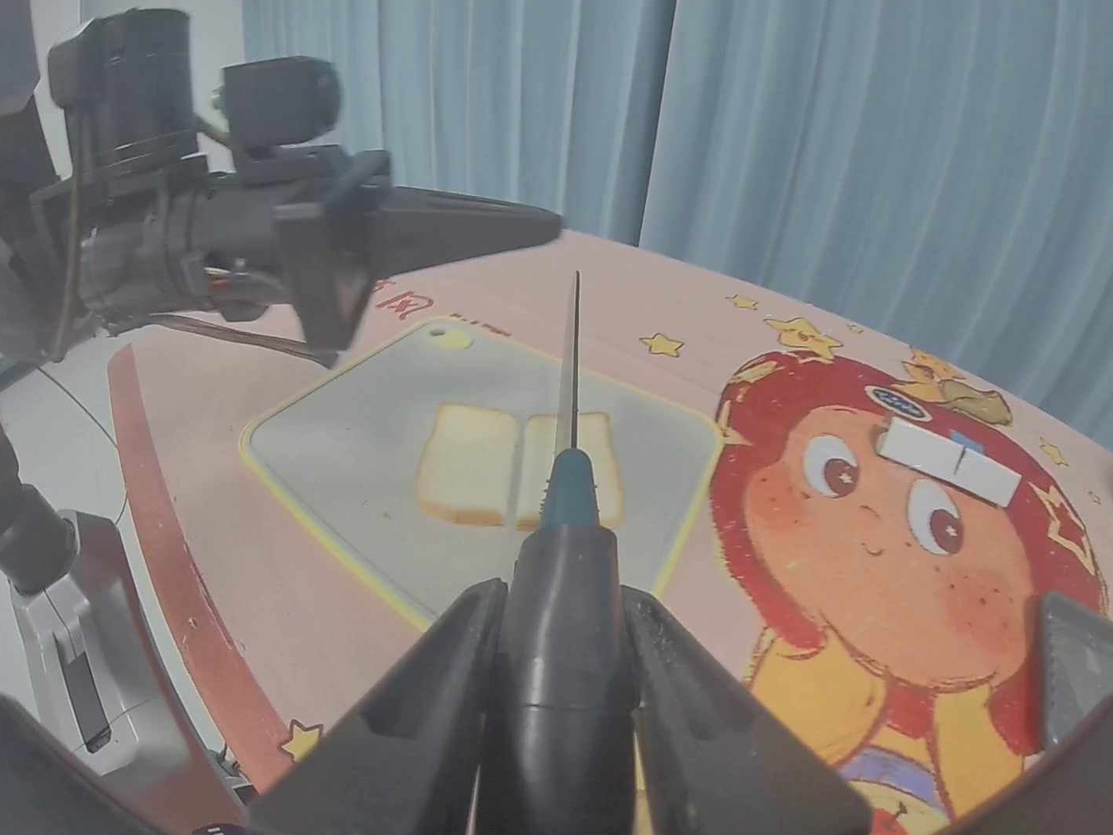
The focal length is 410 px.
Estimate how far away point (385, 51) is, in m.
1.200
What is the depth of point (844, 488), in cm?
21.9
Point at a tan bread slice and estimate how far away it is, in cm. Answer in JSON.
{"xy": [467, 454], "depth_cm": 20.9}
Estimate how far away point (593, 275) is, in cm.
45.5
